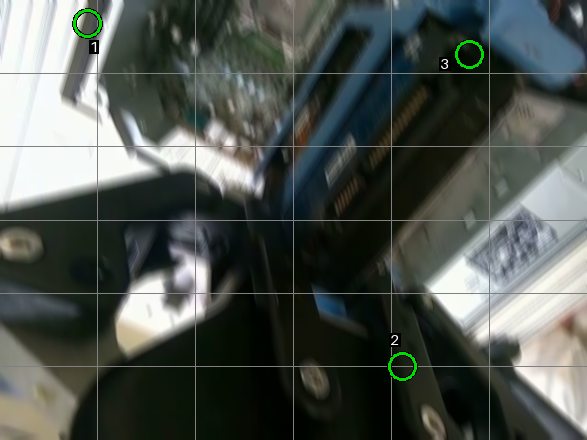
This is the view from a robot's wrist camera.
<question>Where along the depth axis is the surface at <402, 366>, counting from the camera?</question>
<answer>The depth is 7.7 centimeters.</answer>
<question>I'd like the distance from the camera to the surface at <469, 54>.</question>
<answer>Its depth is about 8.1 centimeters.</answer>
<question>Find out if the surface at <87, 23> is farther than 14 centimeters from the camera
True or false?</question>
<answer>True</answer>
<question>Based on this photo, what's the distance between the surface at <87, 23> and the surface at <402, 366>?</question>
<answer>Approximately 27.7 centimeters.</answer>
